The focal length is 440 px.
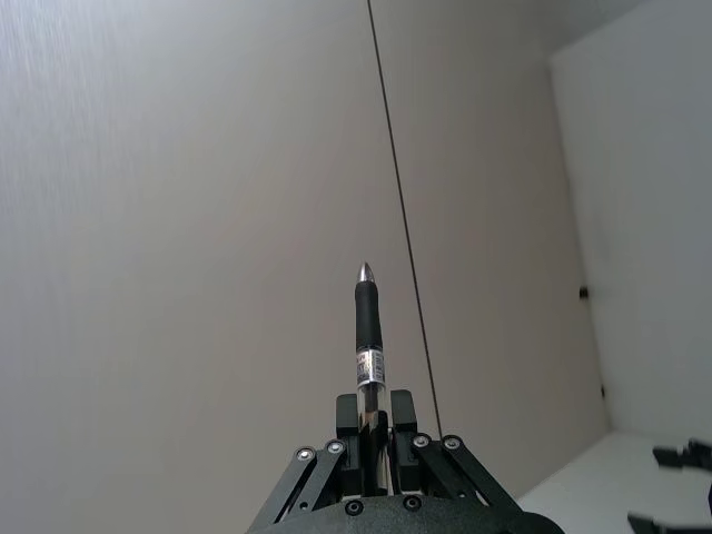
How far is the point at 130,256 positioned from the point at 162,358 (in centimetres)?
8.9

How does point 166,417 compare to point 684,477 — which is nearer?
point 166,417

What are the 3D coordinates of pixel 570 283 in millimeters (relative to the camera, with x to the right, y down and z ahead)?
(369, 39, 759)

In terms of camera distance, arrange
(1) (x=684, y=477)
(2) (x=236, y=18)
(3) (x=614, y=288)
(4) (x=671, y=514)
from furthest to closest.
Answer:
(3) (x=614, y=288) → (1) (x=684, y=477) → (4) (x=671, y=514) → (2) (x=236, y=18)

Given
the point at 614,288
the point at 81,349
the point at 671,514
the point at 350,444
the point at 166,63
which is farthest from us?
the point at 614,288

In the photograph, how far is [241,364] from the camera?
0.40 meters

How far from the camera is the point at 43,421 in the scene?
1.011 feet

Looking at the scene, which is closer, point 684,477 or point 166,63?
point 166,63

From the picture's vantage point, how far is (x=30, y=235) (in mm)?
322

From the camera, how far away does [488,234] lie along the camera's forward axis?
2.098 feet

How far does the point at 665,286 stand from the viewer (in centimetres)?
64.3

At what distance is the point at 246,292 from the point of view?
1.353 ft

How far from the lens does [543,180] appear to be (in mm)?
752

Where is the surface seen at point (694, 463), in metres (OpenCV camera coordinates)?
(0.295, 0.178, 0.381)

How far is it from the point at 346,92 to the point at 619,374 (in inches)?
24.42

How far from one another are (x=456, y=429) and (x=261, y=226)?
1.139 ft

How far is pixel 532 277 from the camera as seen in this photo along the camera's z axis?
690mm

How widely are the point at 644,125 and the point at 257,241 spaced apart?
59.8cm

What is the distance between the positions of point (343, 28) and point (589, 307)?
0.62 m

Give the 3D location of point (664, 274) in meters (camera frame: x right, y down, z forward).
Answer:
(0.455, 0.020, 0.643)

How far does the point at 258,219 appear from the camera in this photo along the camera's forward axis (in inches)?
17.03

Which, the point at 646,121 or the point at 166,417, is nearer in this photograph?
the point at 166,417

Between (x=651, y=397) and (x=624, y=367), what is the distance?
0.06 metres
